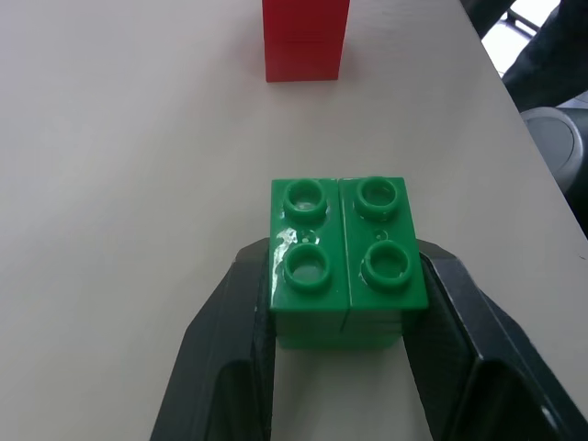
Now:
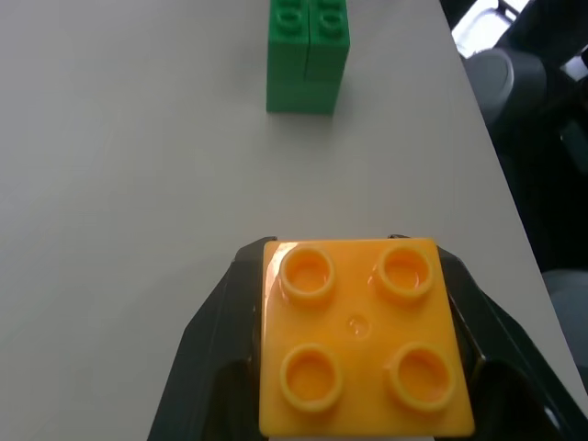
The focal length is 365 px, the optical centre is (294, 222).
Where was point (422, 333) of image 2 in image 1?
moved
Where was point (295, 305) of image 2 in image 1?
moved
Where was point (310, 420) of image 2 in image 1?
moved
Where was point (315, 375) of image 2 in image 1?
moved
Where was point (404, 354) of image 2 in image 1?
moved
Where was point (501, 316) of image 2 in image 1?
on the gripper
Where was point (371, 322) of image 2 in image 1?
moved
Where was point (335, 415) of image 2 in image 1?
moved
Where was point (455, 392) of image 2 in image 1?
on the gripper
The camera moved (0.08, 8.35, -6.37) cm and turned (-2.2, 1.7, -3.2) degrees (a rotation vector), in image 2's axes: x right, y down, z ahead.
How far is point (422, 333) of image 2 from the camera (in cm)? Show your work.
Same point in image 1: it moved, so can't triangulate
Estimated depth: about 6.2 cm
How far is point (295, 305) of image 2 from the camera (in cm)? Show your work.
Same point in image 1: it moved, so can't triangulate
Estimated depth: about 6.5 cm
